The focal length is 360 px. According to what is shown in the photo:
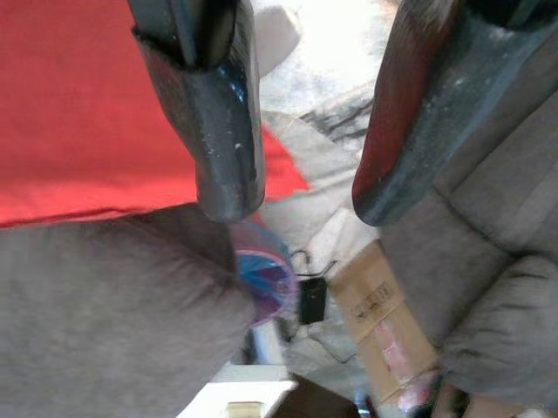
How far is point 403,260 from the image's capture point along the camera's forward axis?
2.943ft

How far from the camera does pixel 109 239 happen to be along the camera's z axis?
0.315m

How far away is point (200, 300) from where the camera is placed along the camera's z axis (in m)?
0.331

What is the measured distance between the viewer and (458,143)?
6.5cm

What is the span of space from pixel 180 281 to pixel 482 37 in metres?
0.310

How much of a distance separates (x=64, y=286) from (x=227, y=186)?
0.954ft

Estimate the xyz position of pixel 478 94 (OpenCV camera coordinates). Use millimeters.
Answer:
(37, -22, 67)

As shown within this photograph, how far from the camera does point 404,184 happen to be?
2.99 inches

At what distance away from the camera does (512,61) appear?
68 mm

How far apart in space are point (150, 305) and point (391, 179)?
0.295 meters

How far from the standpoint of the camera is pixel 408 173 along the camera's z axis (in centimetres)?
7.2

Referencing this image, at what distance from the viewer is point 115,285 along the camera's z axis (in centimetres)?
30.9

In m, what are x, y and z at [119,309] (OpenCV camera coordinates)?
(-0.143, 0.090, 0.312)

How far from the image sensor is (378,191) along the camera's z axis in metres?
0.083

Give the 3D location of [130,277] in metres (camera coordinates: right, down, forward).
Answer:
(-0.134, 0.061, 0.313)

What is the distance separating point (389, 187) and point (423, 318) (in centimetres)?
90.9
